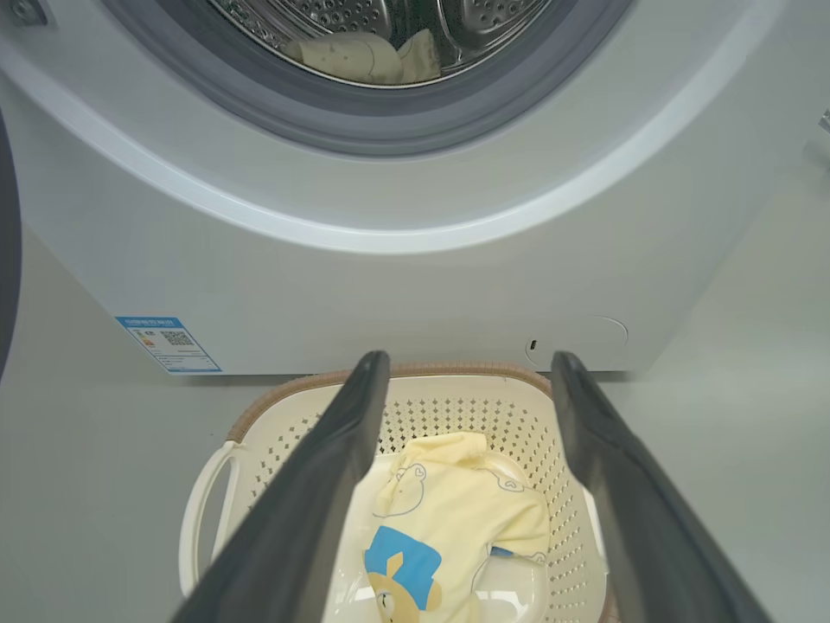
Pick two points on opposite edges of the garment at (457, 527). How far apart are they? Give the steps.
Physical span ≈ 15.7 cm
Endpoints: (378, 527), (548, 527)
Span in the image = 548 - 378 = 170 px
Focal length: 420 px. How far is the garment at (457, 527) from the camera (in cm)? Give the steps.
Distance from the camera = focal length · physical span / span in the image = 420 · 15.7 / 170 = 38.8 cm
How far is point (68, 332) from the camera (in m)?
0.59
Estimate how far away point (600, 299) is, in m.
0.41
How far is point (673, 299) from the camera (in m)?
0.41
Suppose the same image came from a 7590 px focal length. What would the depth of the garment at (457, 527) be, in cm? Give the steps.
Distance from the camera = focal length · physical span / span in the image = 7590 · 15.7 / 170 = 701.0 cm
